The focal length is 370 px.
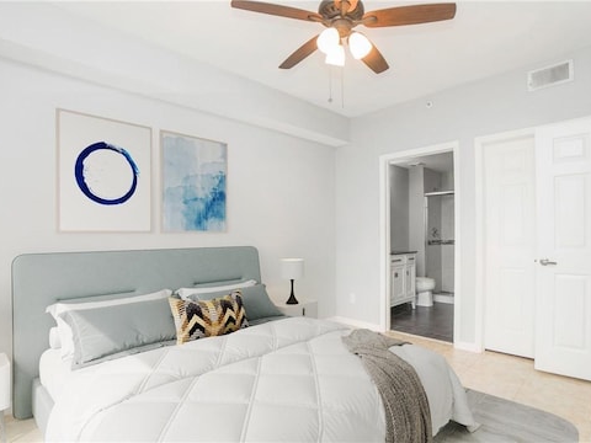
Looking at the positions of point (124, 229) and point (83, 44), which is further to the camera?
point (124, 229)

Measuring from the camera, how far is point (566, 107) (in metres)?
3.09

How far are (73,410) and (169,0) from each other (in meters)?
2.44

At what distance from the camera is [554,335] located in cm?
302

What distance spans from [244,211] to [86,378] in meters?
2.40

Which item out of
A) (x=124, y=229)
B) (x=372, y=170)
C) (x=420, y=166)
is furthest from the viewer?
(x=420, y=166)

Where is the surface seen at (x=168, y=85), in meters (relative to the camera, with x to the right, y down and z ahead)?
(-1.05, -1.14, 3.16)

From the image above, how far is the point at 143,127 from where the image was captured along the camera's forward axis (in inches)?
130

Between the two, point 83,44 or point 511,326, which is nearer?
point 83,44

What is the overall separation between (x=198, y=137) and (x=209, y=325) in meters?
1.91

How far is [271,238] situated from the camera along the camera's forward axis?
168 inches

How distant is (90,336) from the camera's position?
230 cm

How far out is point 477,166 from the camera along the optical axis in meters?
3.65

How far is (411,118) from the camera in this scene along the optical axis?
13.9 ft

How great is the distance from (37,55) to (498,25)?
3.25m

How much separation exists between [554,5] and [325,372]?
2824 millimetres

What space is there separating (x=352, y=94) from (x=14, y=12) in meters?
2.88

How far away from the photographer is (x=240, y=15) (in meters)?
2.65

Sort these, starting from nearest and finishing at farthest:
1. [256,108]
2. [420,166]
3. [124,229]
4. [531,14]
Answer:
[531,14], [124,229], [256,108], [420,166]

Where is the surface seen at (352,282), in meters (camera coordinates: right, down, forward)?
(0.76, 0.80, 4.86)

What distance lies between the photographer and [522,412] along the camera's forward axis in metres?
2.41

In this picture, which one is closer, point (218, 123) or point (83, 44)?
point (83, 44)

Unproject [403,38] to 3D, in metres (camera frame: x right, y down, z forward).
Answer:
(0.85, -1.43, 2.86)
